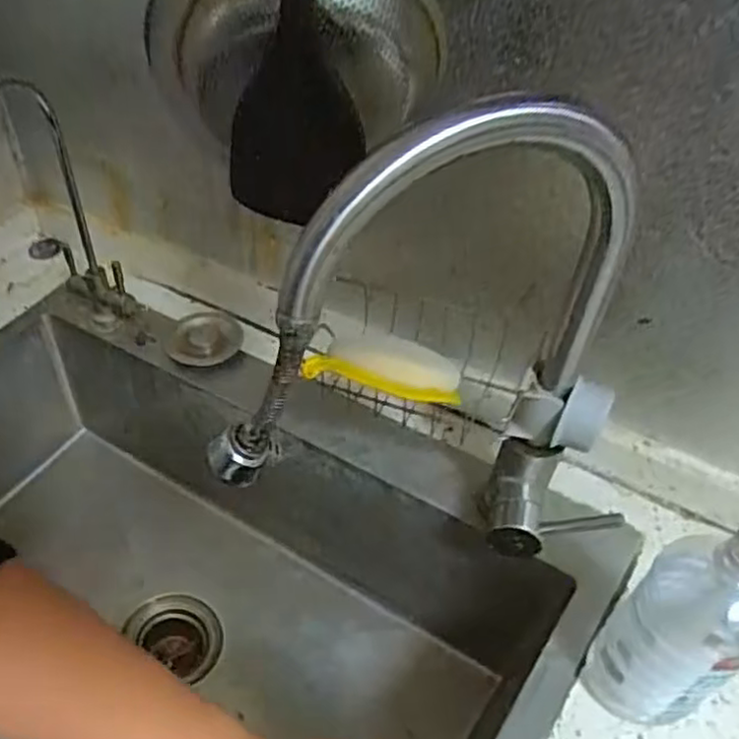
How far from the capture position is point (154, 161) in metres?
0.683

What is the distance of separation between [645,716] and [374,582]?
301 millimetres

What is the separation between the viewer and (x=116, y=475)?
800mm

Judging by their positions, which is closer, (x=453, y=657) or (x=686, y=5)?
(x=686, y=5)

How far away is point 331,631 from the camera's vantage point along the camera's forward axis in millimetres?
698

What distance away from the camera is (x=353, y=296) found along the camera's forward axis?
0.587 meters

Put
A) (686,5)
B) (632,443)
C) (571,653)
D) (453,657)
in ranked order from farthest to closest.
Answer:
(453,657), (632,443), (571,653), (686,5)

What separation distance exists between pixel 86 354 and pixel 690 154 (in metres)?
0.582

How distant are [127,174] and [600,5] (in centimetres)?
45.5

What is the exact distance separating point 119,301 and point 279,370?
0.410 m

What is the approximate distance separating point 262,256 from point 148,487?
1.006ft

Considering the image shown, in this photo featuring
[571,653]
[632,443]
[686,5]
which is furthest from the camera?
[632,443]

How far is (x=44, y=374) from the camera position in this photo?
70.2 centimetres

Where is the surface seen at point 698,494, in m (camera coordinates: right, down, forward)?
(0.255, 0.111, 0.613)

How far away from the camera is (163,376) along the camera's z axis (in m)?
0.708

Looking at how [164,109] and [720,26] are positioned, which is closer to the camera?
[720,26]

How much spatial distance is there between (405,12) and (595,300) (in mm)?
203

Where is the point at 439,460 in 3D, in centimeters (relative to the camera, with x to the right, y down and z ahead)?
(5.5, 8.9, 64.0)

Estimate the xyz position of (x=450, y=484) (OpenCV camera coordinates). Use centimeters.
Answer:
(6.3, 10.7, 61.9)

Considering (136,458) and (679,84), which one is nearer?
(679,84)

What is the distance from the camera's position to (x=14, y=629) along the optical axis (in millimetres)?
261

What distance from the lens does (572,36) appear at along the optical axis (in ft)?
1.605

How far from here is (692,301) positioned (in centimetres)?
55.1
